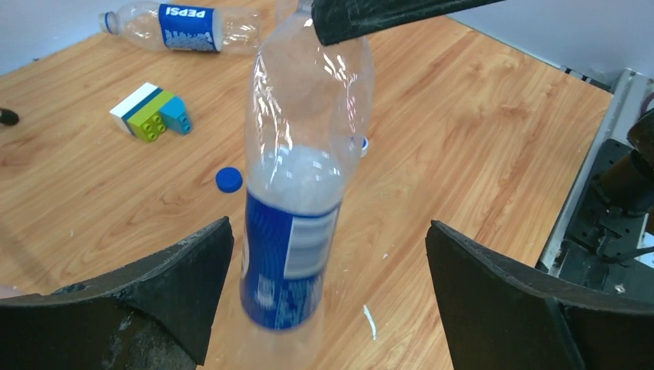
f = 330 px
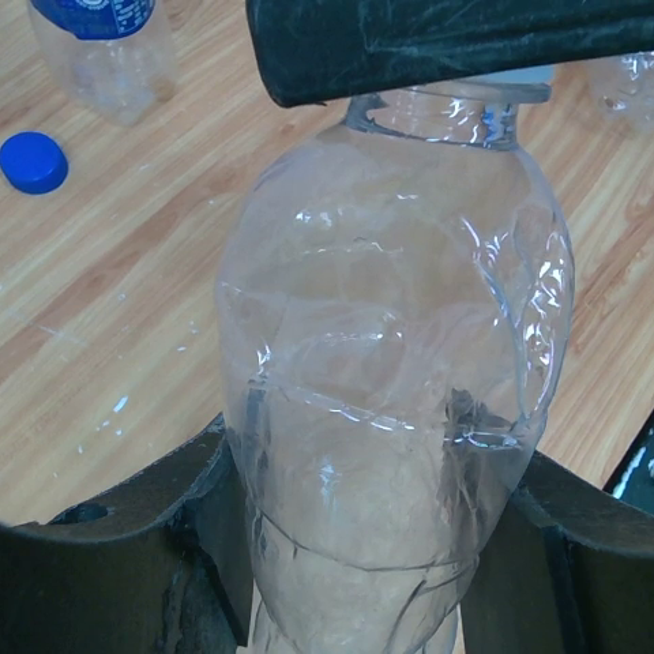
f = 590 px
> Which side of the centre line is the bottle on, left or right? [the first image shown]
Left
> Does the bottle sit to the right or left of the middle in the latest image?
Left
